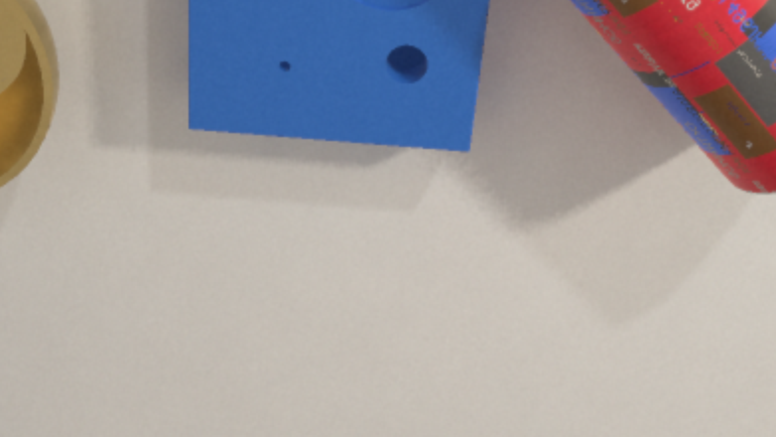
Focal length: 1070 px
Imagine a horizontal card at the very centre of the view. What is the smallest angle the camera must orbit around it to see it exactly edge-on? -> 58°
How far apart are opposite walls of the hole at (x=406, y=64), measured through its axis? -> 1.5 cm
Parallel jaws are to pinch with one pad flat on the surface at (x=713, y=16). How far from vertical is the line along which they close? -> 0°
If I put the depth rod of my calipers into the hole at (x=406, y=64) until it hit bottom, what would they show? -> 1.4 cm
